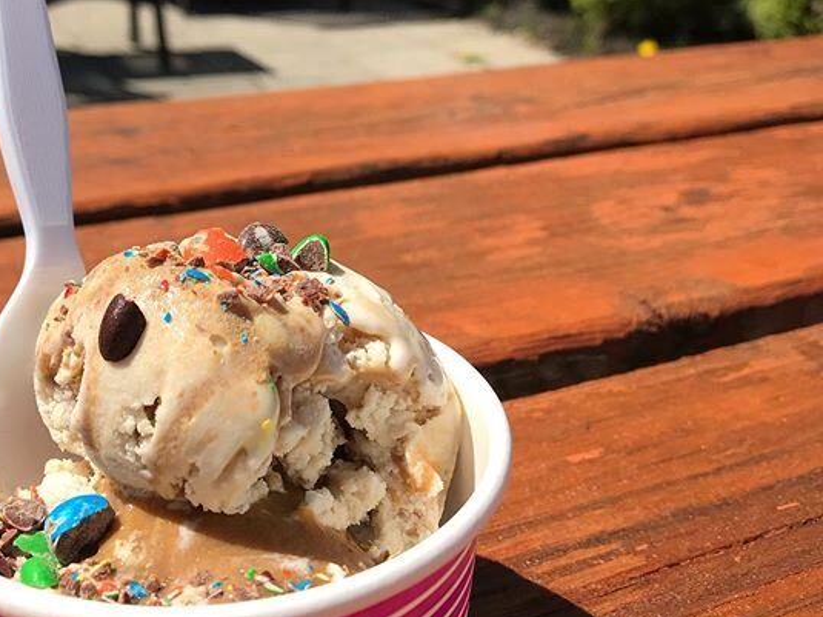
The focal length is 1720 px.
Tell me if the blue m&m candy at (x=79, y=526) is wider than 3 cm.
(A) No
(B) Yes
A
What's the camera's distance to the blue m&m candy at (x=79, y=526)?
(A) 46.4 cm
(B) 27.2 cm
B
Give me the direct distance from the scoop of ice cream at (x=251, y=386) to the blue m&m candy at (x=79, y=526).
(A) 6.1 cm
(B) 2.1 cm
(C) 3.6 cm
C
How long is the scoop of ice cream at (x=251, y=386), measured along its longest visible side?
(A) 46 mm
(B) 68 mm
B
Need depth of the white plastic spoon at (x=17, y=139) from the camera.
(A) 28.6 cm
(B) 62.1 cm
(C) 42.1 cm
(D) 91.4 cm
A
